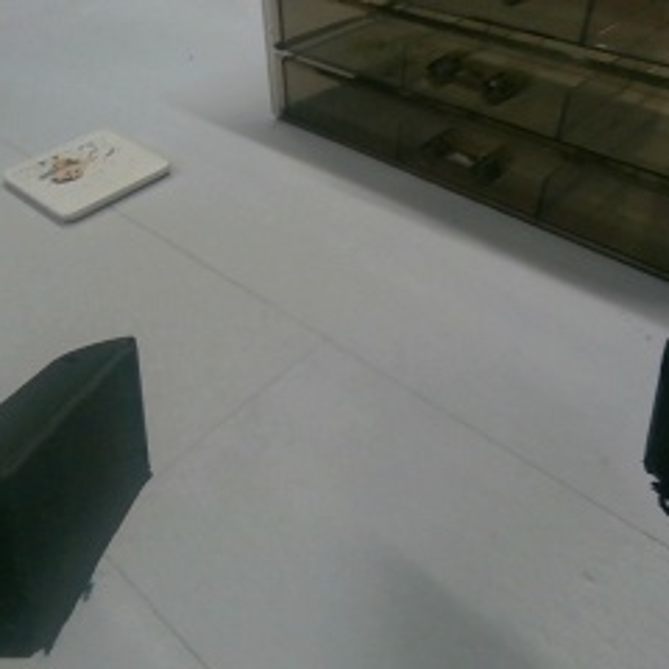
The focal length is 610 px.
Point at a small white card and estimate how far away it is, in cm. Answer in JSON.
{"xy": [98, 168], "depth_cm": 27.6}
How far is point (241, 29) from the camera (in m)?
0.420
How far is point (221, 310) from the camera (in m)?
0.216
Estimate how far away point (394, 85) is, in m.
0.258
